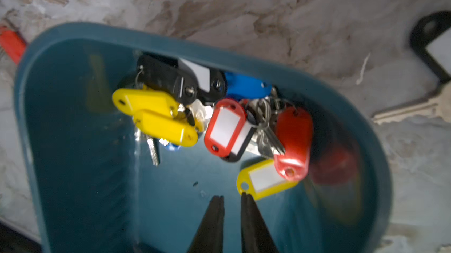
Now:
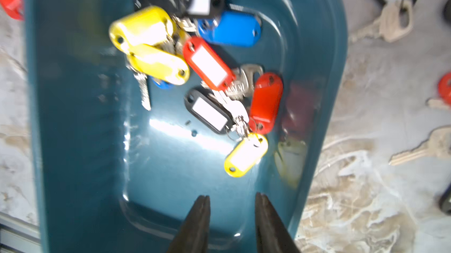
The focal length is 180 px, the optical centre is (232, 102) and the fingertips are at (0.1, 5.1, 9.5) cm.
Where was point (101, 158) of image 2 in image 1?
[111, 214]
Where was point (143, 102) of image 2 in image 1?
[151, 159]
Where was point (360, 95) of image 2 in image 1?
[403, 179]
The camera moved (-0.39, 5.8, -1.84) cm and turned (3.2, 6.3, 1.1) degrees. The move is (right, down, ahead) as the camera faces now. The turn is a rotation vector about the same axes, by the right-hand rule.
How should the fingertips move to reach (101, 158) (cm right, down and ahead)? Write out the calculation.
In image 1: (111, 214)
Lens distortion: small
Without the rotation = (111, 214) rotated by (-3.2, -6.3, -1.1) degrees = (77, 242)
Shift in y = 242 - 158 = 84 px
Pixels from centre = 242 - 102 = 140 px
Depth = (focal length * move down - pixels from centre * move ahead) / shift = (180 * 5.8 - 140 * (-1.84)) / 84 = (1044 - (-257.6)) / 84 = 1301.6 / 84 = 15.5 cm
Right of the camera ≈ -11.3 cm
Down from the camera ≈ 4.5 cm
From the fingertips = (right, down, depth) - fingertips = (-11.3, 4.5, 15.5) - (0.1, 5.1, 9.5) = (-11.4, -0.6, 6.0) cm
Between the fingers? no
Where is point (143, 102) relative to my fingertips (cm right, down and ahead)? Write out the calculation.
In image 1: (151, 159)
Lens distortion: small
Without the rotation = (151, 159) rotated by (-3.2, -6.3, -1.1) degrees = (125, 176)
Shift in y = 176 - 102 = 74 px
Pixels from centre = 176 - 102 = 74 px
Depth = (focal length * move down - pixels from centre * move ahead) / shift = (180 * 5.8 - 74 * (-1.84)) / 74 = (1044 - (-136.16)) / 74 = 1180.16 / 74 = 15.9 cm
Right of the camera = (x - centre x) * depth / focal length = (143 - 232) * 15.9 / 180 = -7.9 cm
Down from the camera = (y - centre y) * depth / focal length = (102 - 102) * 15.9 / 180 = 0.0 cm
From the fingertips = (right, down, depth) - fingertips = (-7.9, 0.0, 15.9) - (0.1, 5.1, 9.5) = (-8.0, -5.1, 6.4) cm
Between the fingers? no
